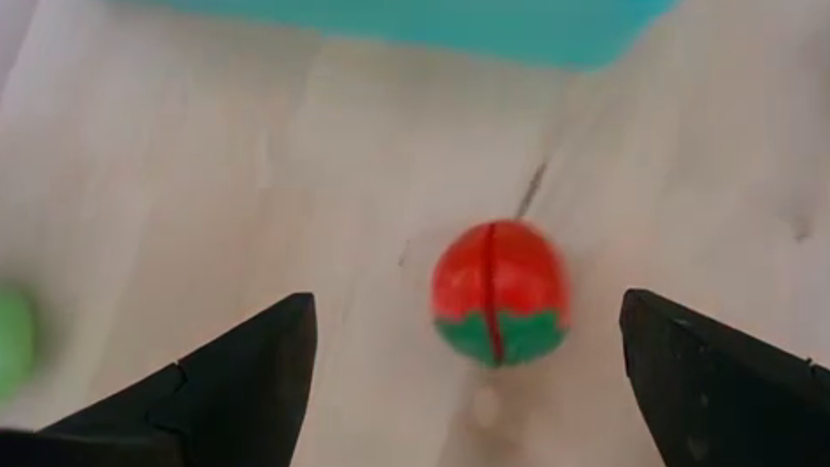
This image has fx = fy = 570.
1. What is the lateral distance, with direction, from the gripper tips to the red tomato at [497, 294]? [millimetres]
15 right
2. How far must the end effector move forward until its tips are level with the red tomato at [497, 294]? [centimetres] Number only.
4.1
